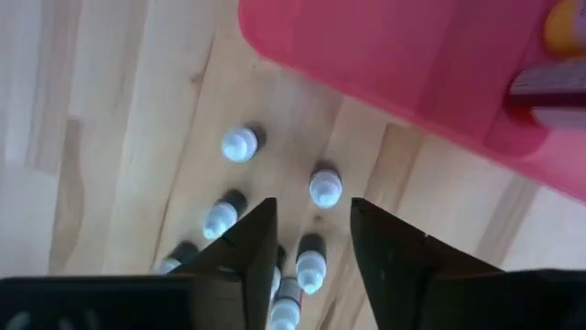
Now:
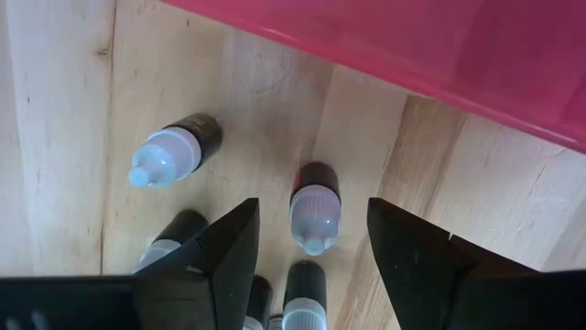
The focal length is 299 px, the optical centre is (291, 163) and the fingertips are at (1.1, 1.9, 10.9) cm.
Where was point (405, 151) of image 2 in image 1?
[384, 159]
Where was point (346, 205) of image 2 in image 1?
[344, 193]
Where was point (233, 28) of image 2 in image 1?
[283, 74]
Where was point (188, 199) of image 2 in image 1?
[234, 181]
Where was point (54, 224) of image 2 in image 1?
[134, 193]
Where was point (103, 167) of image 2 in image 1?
[179, 154]
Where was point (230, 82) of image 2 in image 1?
[275, 107]
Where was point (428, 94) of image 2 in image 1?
[404, 120]
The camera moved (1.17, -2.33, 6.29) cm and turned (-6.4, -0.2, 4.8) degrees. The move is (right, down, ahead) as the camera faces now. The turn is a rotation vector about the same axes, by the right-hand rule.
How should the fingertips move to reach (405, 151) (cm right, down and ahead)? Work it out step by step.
Match in image 1: (384, 159)
Lens distortion: small
Corrected for the turn = (384, 159) rotated by (6.4, 0.2, -4.8) degrees = (384, 117)
Shift in y = 117 - 151 = -34 px
Pixels from centre = 117 - 163 = -46 px
Depth = (focal length * move down - pixels from centre * move ahead) / shift = (299 * (-2.33) - (-46) * 6.29) / (-34) = (-696.67 - (-289.34)) / (-34) = -407.33 / (-34) = 12.0 cm
Right of the camera = (x - centre x) * depth / focal length = (405 - 291) * 12.0 / 299 = 4.6 cm
Down from the camera = (y - centre y) * depth / focal length = (151 - 163) * 12.0 / 299 = -0.5 cm
Offset = (right, down, depth) - fingertips = (4.6, -0.5, 12.0) - (1.1, 1.9, 10.9) = (3.5, -2.4, 1.1) cm
Between the fingers? no
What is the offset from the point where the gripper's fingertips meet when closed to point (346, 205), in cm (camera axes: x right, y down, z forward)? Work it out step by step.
Match in image 1: (344, 193)
Lens distortion: small
Corrected for the turn = (344, 193) rotated by (6.4, 0.2, -4.8) degrees = (346, 155)
Shift in y = 155 - 205 = -50 px
Pixels from centre = 155 - 163 = -8 px
Depth = (focal length * move down - pixels from centre * move ahead) / shift = (299 * (-2.33) - (-8) * 6.29) / (-50) = (-696.67 - (-50.32)) / (-50) = -646.35 / (-50) = 12.9 cm
Right of the camera = (x - centre x) * depth / focal length = (346 - 291) * 12.9 / 299 = 2.4 cm
Down from the camera = (y - centre y) * depth / focal length = (205 - 163) * 12.9 / 299 = 1.8 cm
Offset = (right, down, depth) - fingertips = (2.4, 1.8, 12.9) - (1.1, 1.9, 10.9) = (1.3, -0.1, 2.0) cm
Between the fingers? no
